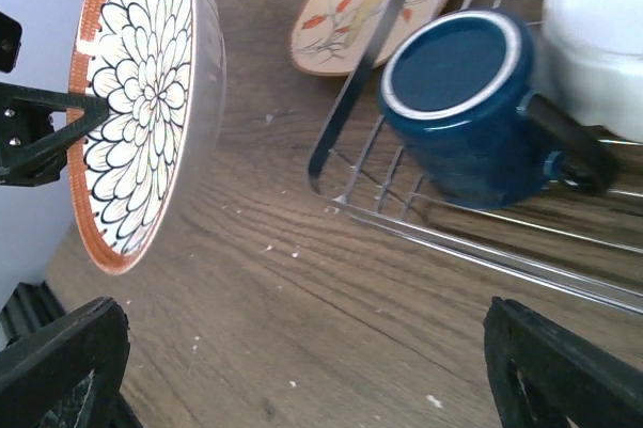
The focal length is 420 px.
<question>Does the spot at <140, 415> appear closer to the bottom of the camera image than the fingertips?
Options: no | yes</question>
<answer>yes</answer>
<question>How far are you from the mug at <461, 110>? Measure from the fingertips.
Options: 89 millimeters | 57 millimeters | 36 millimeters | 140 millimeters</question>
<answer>140 millimeters</answer>
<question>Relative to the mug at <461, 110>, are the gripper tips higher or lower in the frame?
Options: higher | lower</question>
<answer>lower</answer>
